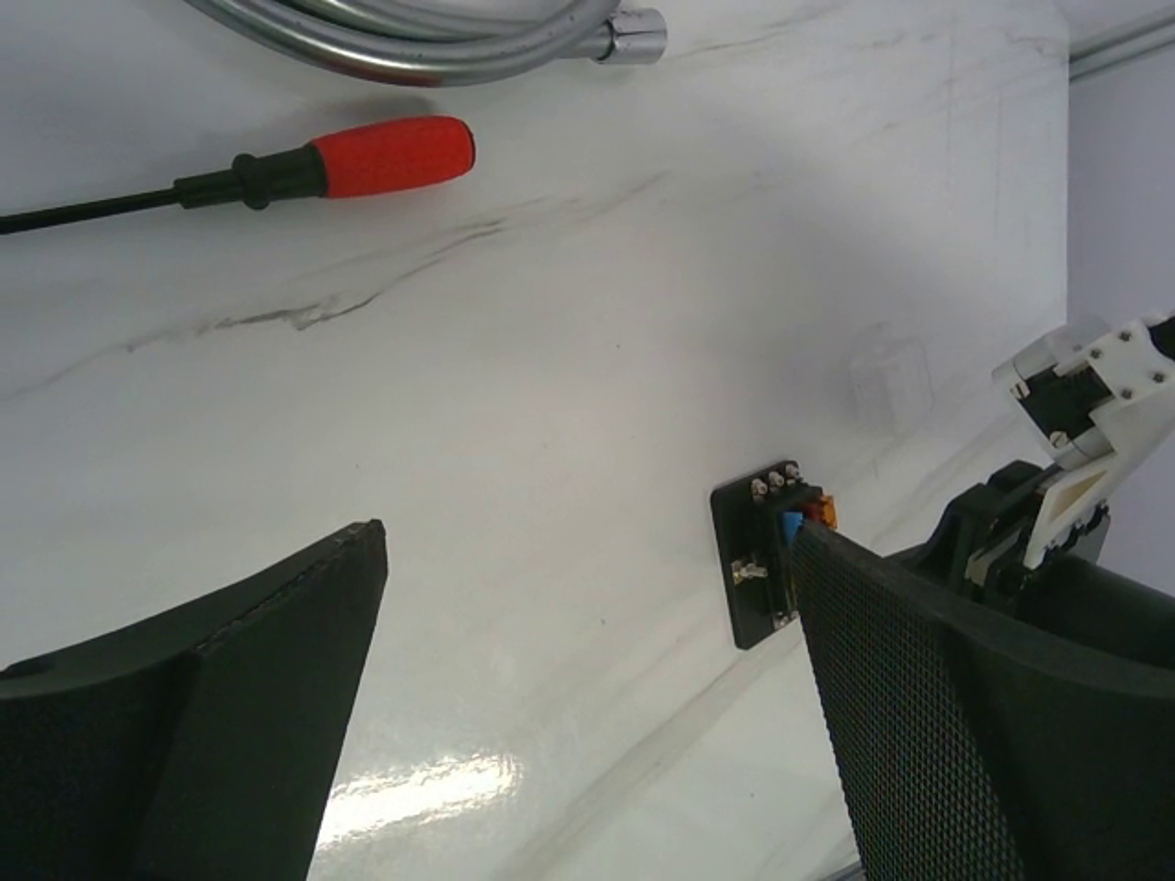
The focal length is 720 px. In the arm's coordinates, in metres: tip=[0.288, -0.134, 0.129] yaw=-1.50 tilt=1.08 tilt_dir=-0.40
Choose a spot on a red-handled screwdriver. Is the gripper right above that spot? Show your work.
Red-handled screwdriver: pixel (406, 155)
Going straight down, the gripper lands at: (339, 505)
Gap right in the image ≈ 0.013 m
Gap up in the image ≈ 0.117 m
Image right, in the arm's axes = (cos(yaw), sin(yaw)) = (cos(-1.50), sin(-1.50)) = (0.071, -0.997)
Image up, in the arm's axes = (-sin(yaw), cos(yaw)) = (0.997, 0.071)
Move = gap right × image right + gap up × image up = 0.013 × (0.071, -0.997) + 0.117 × (0.997, 0.071) = (0.118, -0.005) m
New position = tip + move = (0.288, -0.134) + (0.118, -0.005) = (0.406, -0.139) m
Length of the move = √(0.118² + (-0.005)²) = 0.118 m
Lined up (within 0.02 m)? 0.118 ≥ 0.02, so no
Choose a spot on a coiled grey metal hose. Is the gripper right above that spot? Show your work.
Coiled grey metal hose: pixel (390, 41)
Going straight down, the gripper lands at: (339, 505)
Gap right in the image ≈ 0.007 m
Gap up in the image ≈ 0.155 m
Image right, in the arm's axes = (cos(yaw), sin(yaw)) = (cos(-1.50), sin(-1.50)) = (0.071, -0.997)
Image up, in the arm's axes = (-sin(yaw), cos(yaw)) = (0.997, 0.071)
Move = gap right × image right + gap up × image up = 0.007 × (0.071, -0.997) + 0.155 × (0.997, 0.071) = (0.155, 0.004) m
New position = tip + move = (0.288, -0.134) + (0.155, 0.004) = (0.443, -0.130) m
Length of the move = √(0.155² + 0.004²) = 0.155 m
Lined up (within 0.02 m)? 0.155 ≥ 0.02, so no
